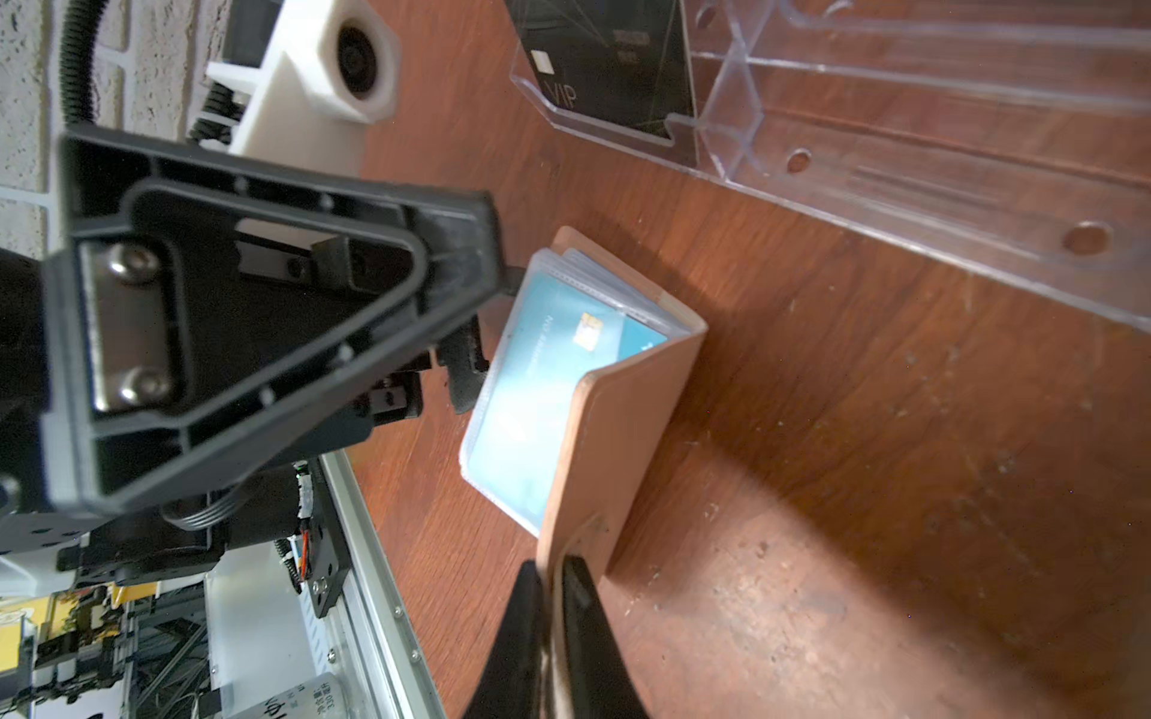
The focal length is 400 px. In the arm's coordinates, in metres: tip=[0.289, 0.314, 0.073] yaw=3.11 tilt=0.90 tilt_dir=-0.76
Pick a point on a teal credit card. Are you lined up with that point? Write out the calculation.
Teal credit card: at (573, 335)
Spot straight below the gripper: (672, 514)
Error right in the picture ≈ -0.023 m
Error up in the picture ≈ 0.058 m
Picture right, in the arm's axes = (cos(yaw), sin(yaw)) = (cos(3.11), sin(3.11)) = (-1.000, 0.032)
Picture up, in the arm's axes = (-sin(yaw), cos(yaw)) = (-0.032, -1.000)
Move = error right × picture right + error up × picture up = -0.023 × (-1.000, 0.032) + 0.058 × (-0.032, -1.000) = (0.021, -0.059) m
Target = tip + move = (0.289, 0.314) + (0.021, -0.059) = (0.310, 0.255) m
Distance to move = √(0.021² + (-0.059)²) = 0.063 m
Lined up (within 0.02 m)? 0.063 ≥ 0.02, so no
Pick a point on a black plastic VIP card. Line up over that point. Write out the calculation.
Black plastic VIP card: at (605, 51)
Spot straight below the gripper: (672, 514)
Error right in the picture ≈ -0.006 m
Error up in the picture ≈ 0.148 m
Picture right, in the arm's axes = (cos(yaw), sin(yaw)) = (cos(3.11), sin(3.11)) = (-1.000, 0.032)
Picture up, in the arm's axes = (-sin(yaw), cos(yaw)) = (-0.032, -1.000)
Move = error right × picture right + error up × picture up = -0.006 × (-1.000, 0.032) + 0.148 × (-0.032, -1.000) = (0.001, -0.148) m
Target = tip + move = (0.289, 0.314) + (0.001, -0.148) = (0.290, 0.166) m
Distance to move = √(0.001² + (-0.148)²) = 0.148 m
Lined up before moving (within 0.02 m)? 0.148 ≥ 0.02, so no
